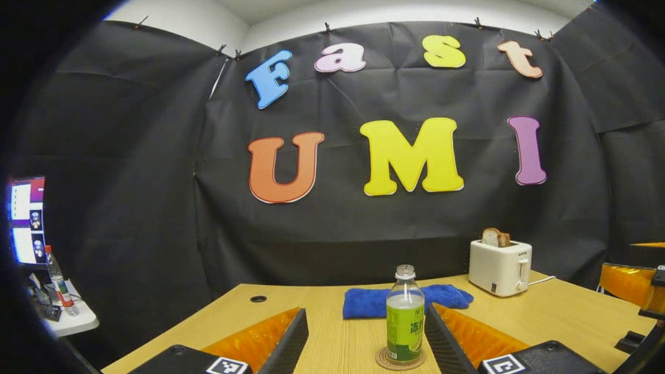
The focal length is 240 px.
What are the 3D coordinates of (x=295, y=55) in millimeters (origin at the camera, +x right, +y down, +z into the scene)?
(-192, -694, 914)

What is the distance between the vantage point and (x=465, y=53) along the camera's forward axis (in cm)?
71.9

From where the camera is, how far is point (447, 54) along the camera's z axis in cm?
74.0

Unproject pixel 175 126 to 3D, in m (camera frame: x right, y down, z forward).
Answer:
(-0.653, -0.298, 0.774)

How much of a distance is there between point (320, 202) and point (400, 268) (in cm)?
48.6

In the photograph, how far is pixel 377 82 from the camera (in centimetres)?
78.3

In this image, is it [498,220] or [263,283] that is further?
[263,283]

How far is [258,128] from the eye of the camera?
2.862 ft

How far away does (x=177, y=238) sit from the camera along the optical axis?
0.71 meters

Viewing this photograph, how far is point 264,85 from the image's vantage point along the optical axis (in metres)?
0.92

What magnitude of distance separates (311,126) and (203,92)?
0.61m

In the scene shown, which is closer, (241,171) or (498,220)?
(498,220)

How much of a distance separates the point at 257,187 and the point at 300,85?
495mm

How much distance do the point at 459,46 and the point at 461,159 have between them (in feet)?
2.01

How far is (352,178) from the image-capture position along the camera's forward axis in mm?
745

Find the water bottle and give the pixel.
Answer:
[404,312]

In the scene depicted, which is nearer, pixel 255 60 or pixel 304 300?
pixel 304 300

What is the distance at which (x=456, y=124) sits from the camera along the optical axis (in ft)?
2.31
